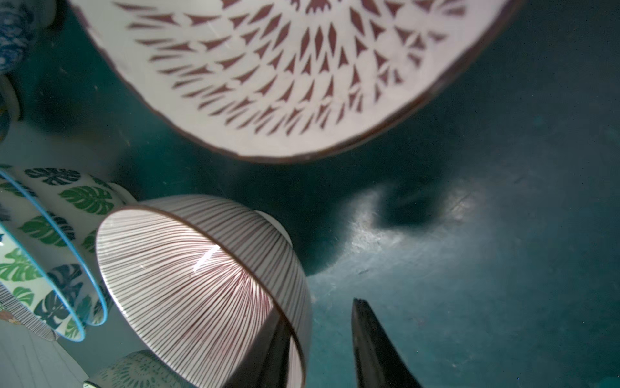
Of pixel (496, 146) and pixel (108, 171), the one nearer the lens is pixel (496, 146).
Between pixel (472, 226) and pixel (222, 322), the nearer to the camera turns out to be pixel (472, 226).
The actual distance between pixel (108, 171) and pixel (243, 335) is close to 16.6 cm.
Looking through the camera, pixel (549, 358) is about 11.2 cm away.
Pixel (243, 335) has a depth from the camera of 13.8 cm.
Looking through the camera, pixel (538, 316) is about 10.7 cm away.
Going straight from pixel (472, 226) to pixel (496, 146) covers 3.5 cm.
